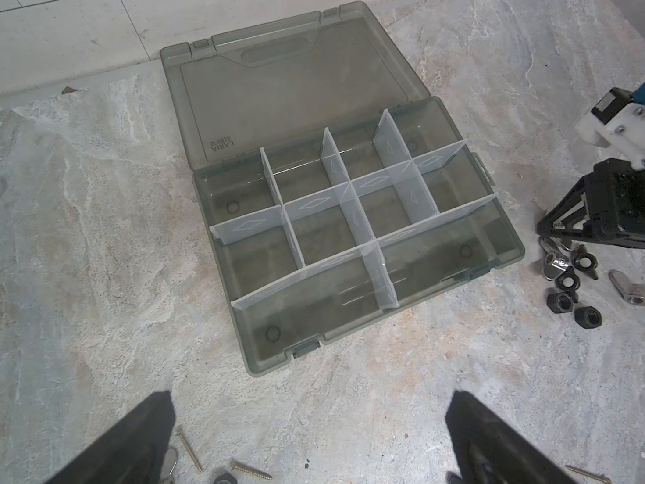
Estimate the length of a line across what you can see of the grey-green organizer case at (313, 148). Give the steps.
True span ≈ 40.5 cm
Endpoints: (259, 25), (388, 315)
Apparent span = √((388 − 259)² + (315 − 25)²) = 317 px
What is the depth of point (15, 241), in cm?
31.9
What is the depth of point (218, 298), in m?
0.315
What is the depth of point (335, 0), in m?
0.453
